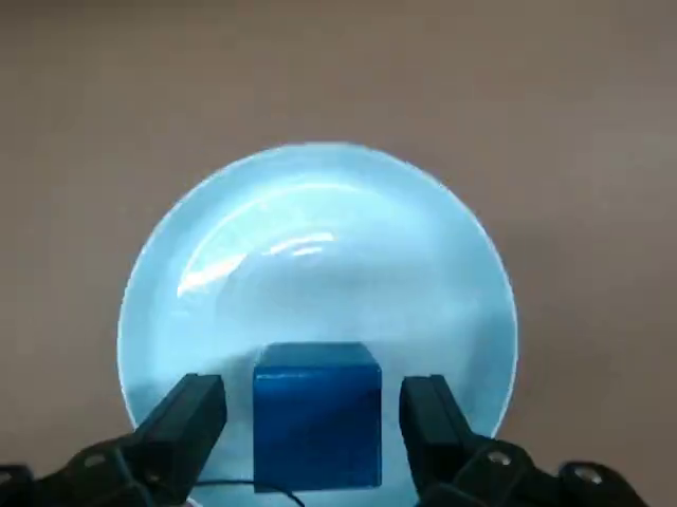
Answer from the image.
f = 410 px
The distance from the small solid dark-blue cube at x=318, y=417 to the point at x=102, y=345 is 12 cm.
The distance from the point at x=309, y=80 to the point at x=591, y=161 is 16 cm.
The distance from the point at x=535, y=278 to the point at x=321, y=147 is 13 cm.
